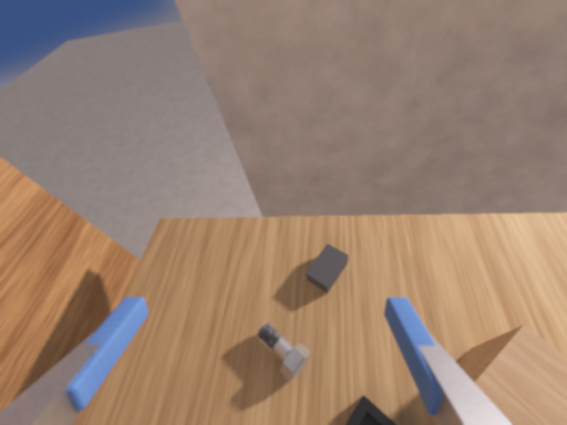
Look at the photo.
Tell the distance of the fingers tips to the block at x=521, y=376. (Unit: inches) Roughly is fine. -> 6 inches
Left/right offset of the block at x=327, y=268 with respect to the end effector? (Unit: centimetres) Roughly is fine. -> right 5 centimetres
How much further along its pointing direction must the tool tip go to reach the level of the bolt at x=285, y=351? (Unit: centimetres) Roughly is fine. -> 9 centimetres
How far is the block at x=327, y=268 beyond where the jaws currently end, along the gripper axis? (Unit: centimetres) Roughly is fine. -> 15 centimetres
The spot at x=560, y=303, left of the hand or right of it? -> right
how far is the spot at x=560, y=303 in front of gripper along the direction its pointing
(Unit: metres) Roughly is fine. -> 0.11 metres
